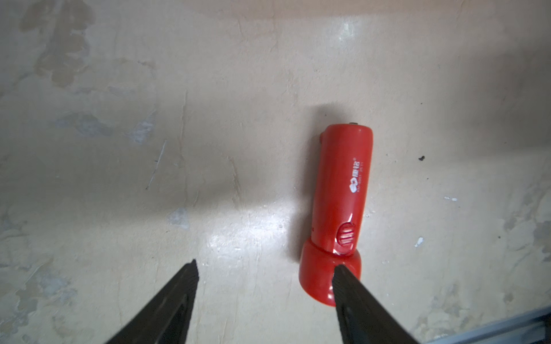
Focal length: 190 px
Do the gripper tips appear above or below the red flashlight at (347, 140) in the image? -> below
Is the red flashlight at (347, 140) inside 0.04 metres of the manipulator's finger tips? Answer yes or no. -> no
